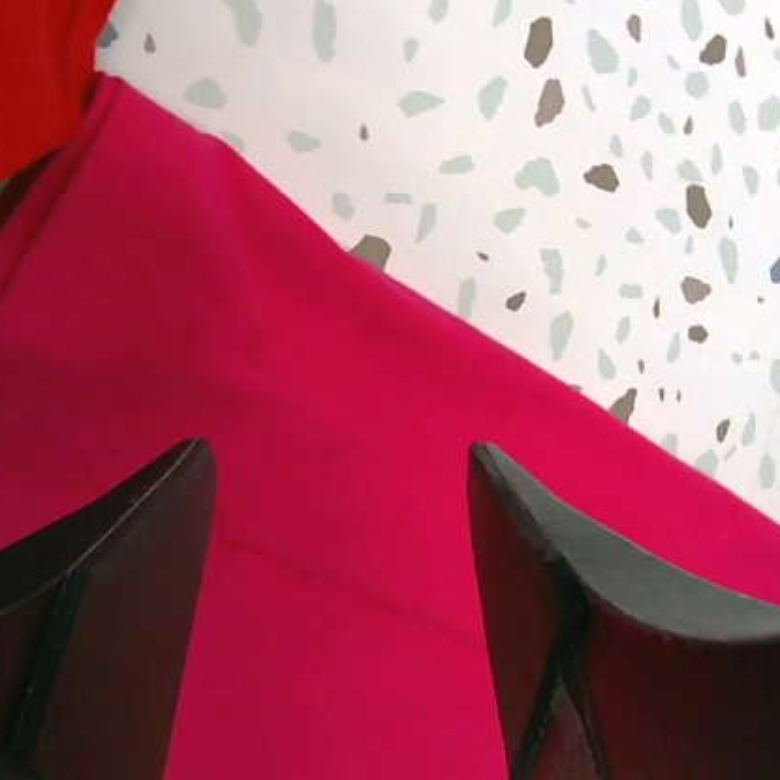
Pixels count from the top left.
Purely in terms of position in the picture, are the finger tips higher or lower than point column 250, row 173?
In the picture, the finger tips appear lower than point column 250, row 173.
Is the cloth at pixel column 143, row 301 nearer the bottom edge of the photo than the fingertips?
No.
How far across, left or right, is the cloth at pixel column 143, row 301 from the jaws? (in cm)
Approximately 5.5 centimeters to the left.
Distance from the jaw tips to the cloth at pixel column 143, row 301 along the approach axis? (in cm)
Estimated 6.0 centimeters.
